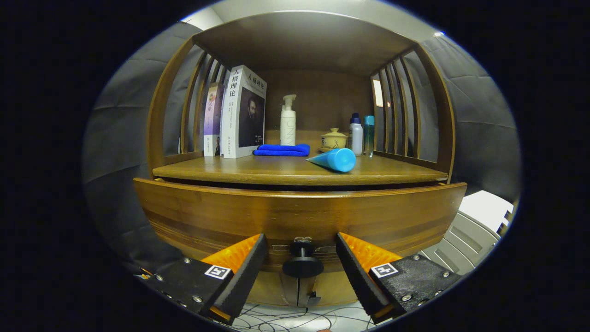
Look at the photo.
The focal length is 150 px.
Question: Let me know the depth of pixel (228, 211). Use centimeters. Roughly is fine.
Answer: Depth: 14 cm.

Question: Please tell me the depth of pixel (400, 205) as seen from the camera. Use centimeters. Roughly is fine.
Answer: About 14 cm from the camera.

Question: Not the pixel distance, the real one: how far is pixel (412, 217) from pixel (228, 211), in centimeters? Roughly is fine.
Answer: ~22 cm

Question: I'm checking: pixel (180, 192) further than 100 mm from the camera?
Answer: yes

